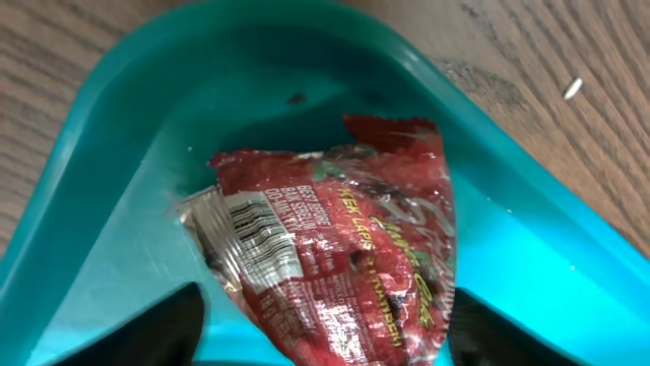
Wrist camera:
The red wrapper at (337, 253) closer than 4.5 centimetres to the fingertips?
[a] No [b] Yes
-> b
